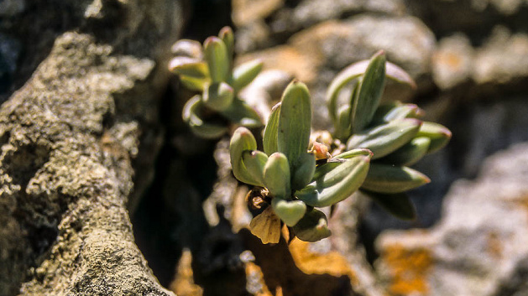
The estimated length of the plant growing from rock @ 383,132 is 5.0 cm.
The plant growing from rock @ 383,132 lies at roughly 19.3 cm from the camera.
